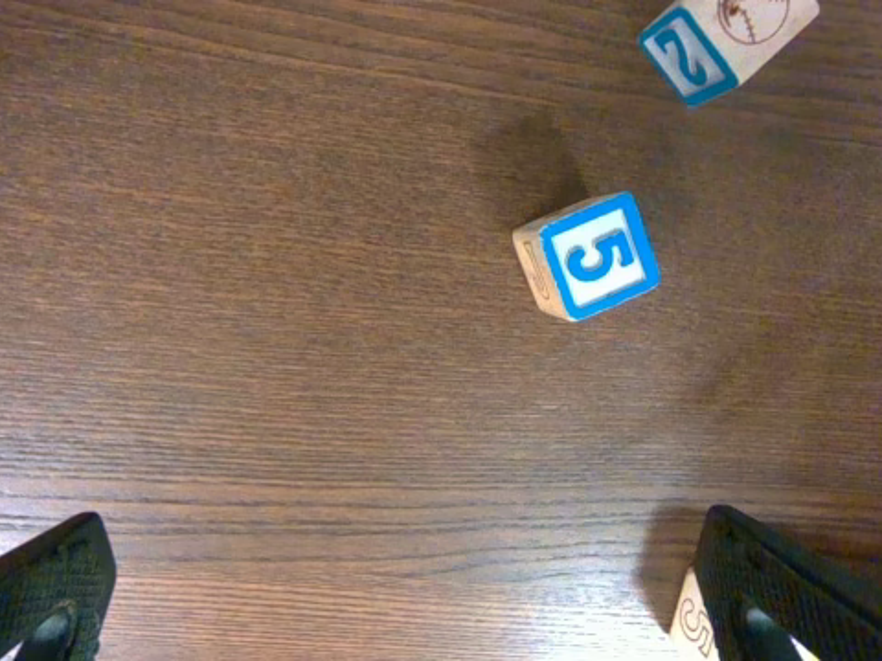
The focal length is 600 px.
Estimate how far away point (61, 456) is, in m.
0.200
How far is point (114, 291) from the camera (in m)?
0.194
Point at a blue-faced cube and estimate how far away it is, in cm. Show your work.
Position in the image: (585, 248)
Endpoints: (568, 207), (607, 308)
Apparent size = √((607 - 568)² + (308 - 207)²) = 108 px
Real size ≈ 3.2 cm
Depth = focal length · real size / apparent size = 600 · 3.2 / 108 = 17.8 cm
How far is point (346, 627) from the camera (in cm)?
21.7
